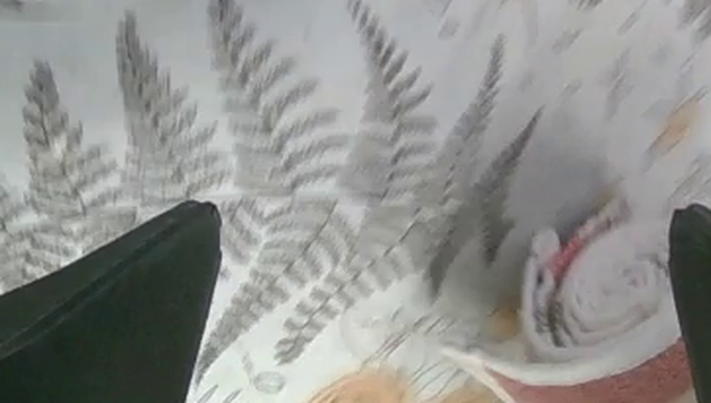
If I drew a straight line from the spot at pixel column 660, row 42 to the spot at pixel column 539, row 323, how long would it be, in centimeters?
Looks like 9.1 centimeters.
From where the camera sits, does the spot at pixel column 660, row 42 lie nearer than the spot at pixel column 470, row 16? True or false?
false
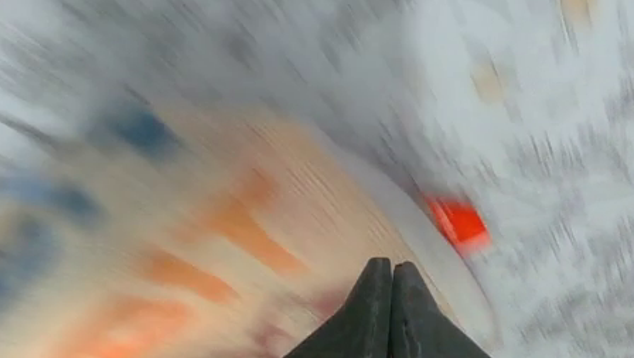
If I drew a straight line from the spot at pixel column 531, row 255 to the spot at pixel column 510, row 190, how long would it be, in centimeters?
Looks like 2.9 centimeters.
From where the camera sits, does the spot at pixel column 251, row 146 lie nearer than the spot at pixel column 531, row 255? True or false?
true
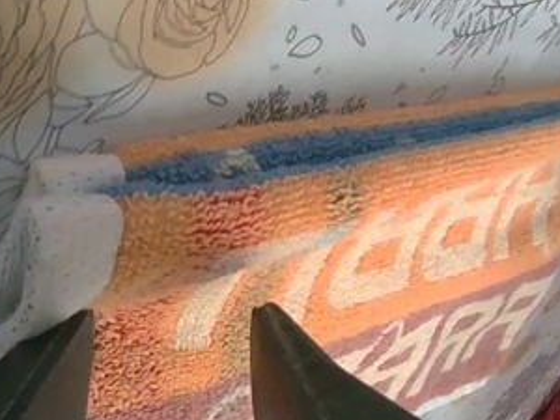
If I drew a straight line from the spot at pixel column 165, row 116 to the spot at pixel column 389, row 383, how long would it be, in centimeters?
Looks like 15.1 centimeters.
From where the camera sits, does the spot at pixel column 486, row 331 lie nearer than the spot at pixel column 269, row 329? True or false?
false
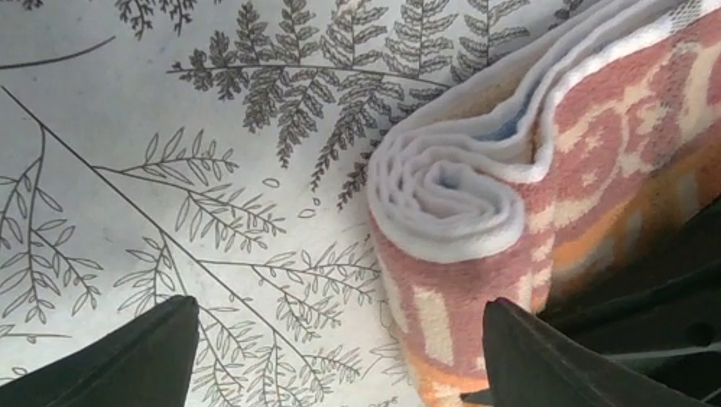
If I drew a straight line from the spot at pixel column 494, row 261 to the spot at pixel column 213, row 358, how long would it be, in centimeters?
Looks like 8.9 centimeters.
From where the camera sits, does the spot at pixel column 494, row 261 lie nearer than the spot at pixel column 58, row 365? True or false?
false
